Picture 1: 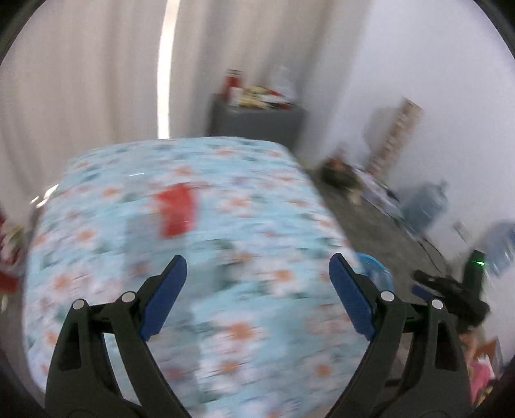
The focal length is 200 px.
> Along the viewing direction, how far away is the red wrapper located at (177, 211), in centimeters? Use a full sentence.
The camera depth at the red wrapper located at (177, 211) is 29.3 centimetres.
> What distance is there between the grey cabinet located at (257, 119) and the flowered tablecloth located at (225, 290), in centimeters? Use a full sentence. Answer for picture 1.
The actual distance between the grey cabinet located at (257, 119) and the flowered tablecloth located at (225, 290) is close to 95.0 centimetres.
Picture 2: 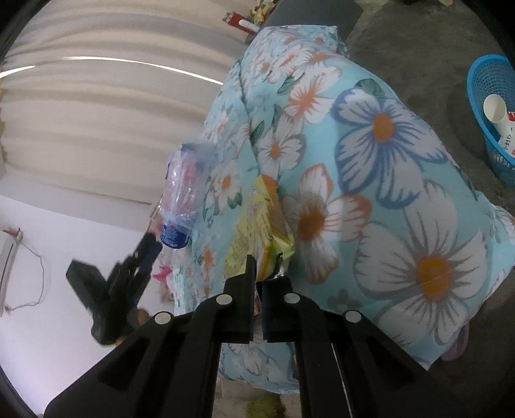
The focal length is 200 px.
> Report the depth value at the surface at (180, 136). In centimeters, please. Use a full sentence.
As far as I can tell, the surface at (180, 136) is 119.2 centimetres from the camera.
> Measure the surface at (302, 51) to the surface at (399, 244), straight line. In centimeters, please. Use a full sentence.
Taking depth into account, the surface at (302, 51) and the surface at (399, 244) are 20.2 centimetres apart.
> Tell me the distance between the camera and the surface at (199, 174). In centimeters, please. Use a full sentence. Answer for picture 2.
The surface at (199, 174) appears at a camera distance of 30.3 centimetres.
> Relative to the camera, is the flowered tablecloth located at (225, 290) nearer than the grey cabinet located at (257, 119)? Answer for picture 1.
Yes
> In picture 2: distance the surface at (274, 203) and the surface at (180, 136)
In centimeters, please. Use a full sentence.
The Euclidean distance from the surface at (274, 203) to the surface at (180, 136) measures 128.4 centimetres.
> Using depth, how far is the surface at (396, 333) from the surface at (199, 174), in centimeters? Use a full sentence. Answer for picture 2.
A straight line from the surface at (396, 333) to the surface at (199, 174) would be 30.9 centimetres long.
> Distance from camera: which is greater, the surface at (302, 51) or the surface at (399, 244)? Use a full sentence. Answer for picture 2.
As for the surface at (302, 51) and the surface at (399, 244), the farther away is the surface at (302, 51).
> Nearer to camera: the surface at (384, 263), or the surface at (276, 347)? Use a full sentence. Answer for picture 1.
Checking the surface at (384, 263) against the surface at (276, 347), the one with less depth is the surface at (276, 347).
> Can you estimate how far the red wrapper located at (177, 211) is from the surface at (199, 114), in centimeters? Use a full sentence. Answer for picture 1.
The estimated distance from the red wrapper located at (177, 211) to the surface at (199, 114) is 96.0 centimetres.
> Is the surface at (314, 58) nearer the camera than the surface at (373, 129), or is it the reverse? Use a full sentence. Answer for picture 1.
From the camera's viewpoint, the closer of the surface at (314, 58) and the surface at (373, 129) is the surface at (314, 58).
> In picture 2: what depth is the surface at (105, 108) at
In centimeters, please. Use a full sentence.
Along the camera's viewing axis, the surface at (105, 108) is 86.2 centimetres out.
